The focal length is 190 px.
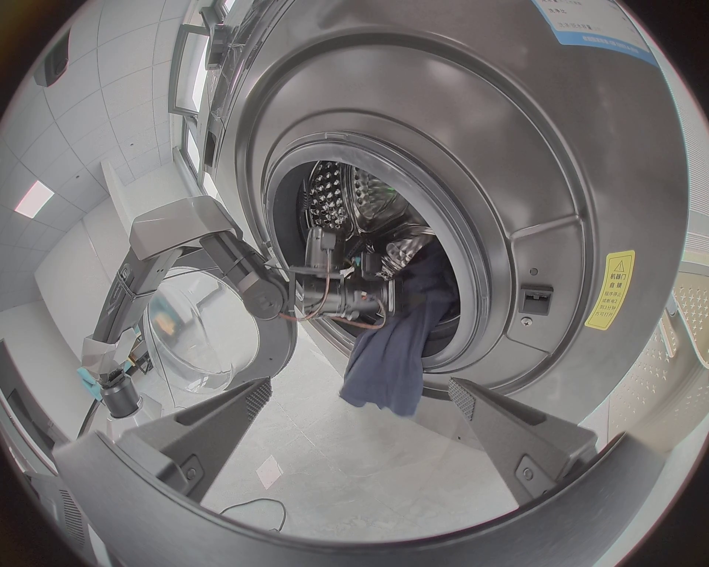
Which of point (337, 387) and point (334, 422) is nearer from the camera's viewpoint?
point (334, 422)

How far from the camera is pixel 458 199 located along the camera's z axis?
99 mm

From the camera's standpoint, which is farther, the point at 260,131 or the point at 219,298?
the point at 219,298

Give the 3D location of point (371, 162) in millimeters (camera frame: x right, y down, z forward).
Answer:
(11, -81, 115)

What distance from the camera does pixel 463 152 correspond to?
0.081 meters

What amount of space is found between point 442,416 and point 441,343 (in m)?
0.191

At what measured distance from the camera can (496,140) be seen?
6.5 centimetres

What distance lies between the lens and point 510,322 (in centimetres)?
11.8

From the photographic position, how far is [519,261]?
0.093 metres

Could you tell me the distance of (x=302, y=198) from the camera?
0.272 metres

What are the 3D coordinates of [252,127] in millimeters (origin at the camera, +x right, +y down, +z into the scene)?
(-114, -173, 161)

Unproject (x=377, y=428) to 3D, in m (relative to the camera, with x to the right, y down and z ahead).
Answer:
(0.065, 0.415, 0.470)

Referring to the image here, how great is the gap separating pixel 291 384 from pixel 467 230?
876 mm

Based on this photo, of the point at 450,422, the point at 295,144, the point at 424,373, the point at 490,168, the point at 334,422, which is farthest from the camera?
the point at 334,422

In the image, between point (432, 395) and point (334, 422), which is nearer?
point (432, 395)

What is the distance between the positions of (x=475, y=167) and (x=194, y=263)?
0.438 meters

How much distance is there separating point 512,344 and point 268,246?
392mm

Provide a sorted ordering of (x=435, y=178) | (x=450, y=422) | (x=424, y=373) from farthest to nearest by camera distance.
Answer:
(x=450, y=422) → (x=424, y=373) → (x=435, y=178)

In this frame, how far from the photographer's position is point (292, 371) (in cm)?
82.9

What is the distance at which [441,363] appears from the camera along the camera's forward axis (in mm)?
205

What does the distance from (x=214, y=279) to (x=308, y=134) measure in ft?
1.066

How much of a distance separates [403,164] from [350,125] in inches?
1.89

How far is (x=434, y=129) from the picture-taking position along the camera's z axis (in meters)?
0.082
